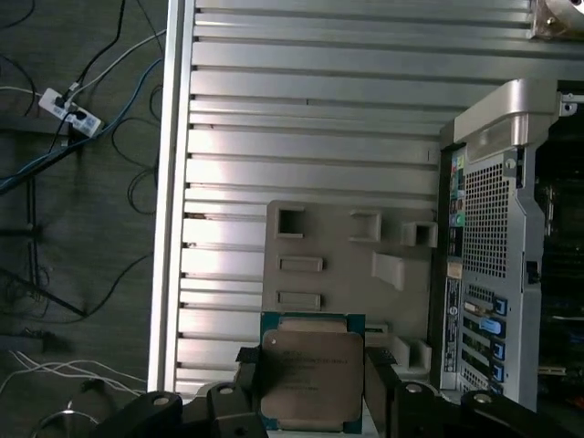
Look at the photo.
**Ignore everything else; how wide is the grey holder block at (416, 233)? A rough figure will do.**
About 43 mm.

